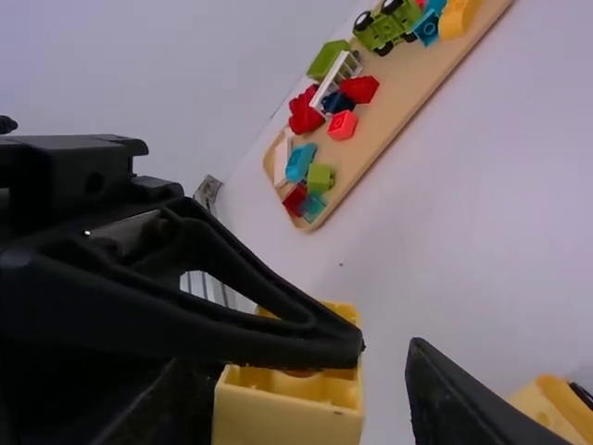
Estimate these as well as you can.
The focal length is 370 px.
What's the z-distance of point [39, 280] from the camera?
It's roughly 7.2 centimeters from the lens.
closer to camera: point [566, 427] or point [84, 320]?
Should be point [84, 320].
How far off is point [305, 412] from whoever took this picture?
7.5 centimeters from the camera.
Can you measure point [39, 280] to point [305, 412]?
Roughly 6.0 centimeters in a straight line.
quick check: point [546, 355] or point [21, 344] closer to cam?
The nearer one is point [21, 344].
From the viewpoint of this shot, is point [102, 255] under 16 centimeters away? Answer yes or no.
yes
